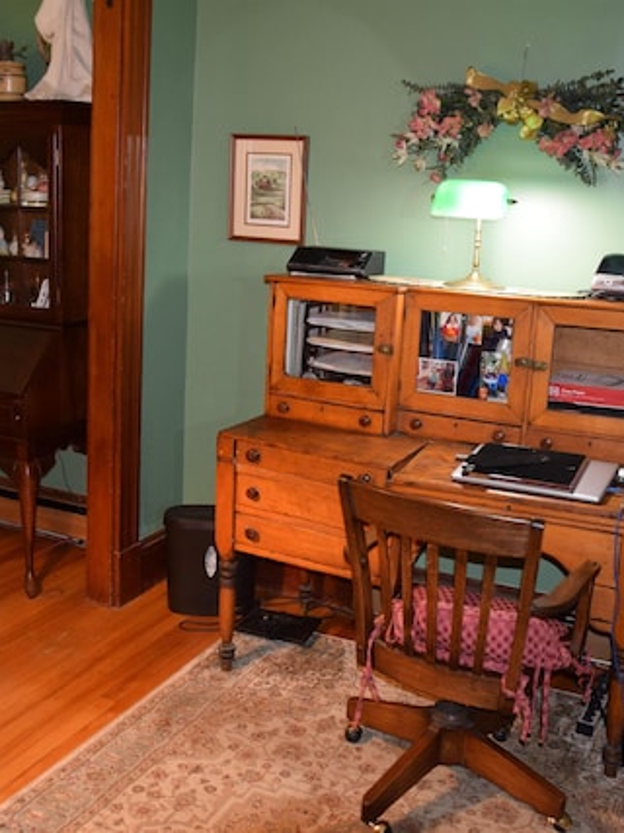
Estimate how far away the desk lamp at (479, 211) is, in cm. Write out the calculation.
Endpoints: (472, 179), (472, 289)
Real size ≈ 33.4 cm
Apparent size = 289 − 179 = 110 px
Focal length ≈ 940 px
Depth = focal length × real size / apparent size = 940 × 33.4 / 110 = 285.4 cm
